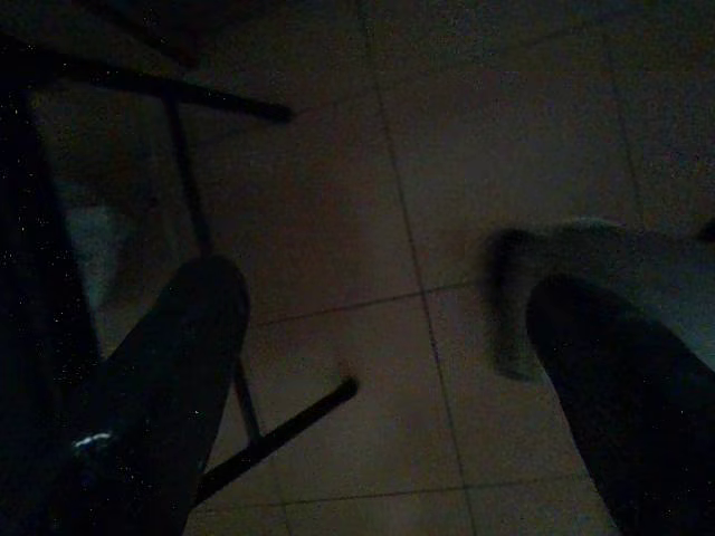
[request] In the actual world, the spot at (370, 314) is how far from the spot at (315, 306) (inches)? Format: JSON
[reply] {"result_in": 3.3}
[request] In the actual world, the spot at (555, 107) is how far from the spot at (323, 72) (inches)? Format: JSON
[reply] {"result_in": 12.6}
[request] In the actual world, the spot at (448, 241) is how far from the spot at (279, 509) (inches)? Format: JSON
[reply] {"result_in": 19.9}
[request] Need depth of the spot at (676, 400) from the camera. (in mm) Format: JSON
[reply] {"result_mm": 60}
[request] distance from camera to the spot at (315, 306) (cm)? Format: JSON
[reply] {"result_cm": 68.4}
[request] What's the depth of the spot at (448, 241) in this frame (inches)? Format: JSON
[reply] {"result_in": 24.9}
